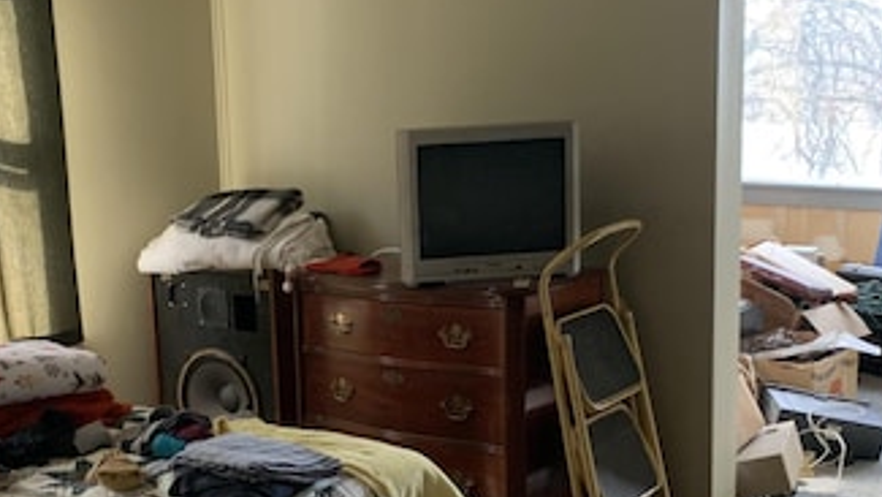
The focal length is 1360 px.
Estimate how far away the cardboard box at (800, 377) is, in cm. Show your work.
Edges: (756, 374), (859, 374)
Actual span ≈ 39.6 cm
Span in pixels = 859 - 756 = 103 px
Distance = focal length * actual span / span in pixels = 1360 * 39.6 / 103 = 522.9 cm
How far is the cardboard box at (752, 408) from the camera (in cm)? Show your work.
Edges: (745, 355), (746, 446)
Actual span ≈ 30.4 cm
Span in pixels = sqrt((746 - 745)^2 + (446 - 355)^2) = 91 px
Distance = focal length * actual span / span in pixels = 1360 * 30.4 / 91 = 454.3 cm
